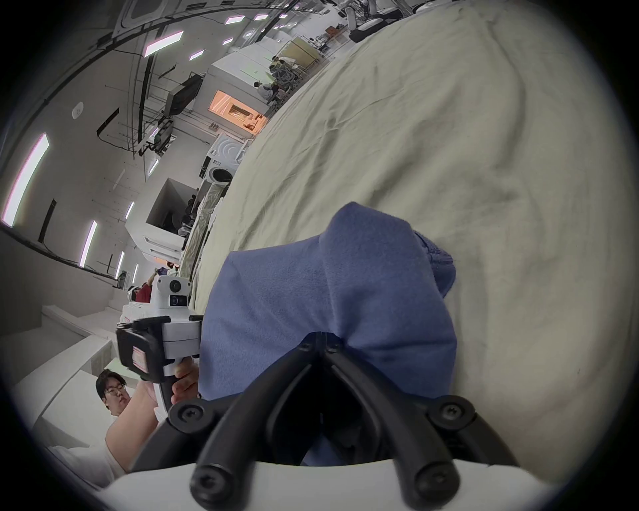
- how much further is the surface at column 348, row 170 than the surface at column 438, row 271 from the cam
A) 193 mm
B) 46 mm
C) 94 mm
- C) 94 mm
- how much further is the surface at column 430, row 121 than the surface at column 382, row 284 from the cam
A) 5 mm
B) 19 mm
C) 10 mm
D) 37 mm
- D) 37 mm
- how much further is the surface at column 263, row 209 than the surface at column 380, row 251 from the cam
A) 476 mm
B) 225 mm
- B) 225 mm
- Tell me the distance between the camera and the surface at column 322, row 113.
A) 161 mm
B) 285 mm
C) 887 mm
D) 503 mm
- B) 285 mm
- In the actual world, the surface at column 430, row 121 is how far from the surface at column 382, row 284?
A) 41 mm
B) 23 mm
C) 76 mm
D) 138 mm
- D) 138 mm
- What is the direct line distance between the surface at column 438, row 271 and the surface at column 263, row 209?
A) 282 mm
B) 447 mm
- A) 282 mm
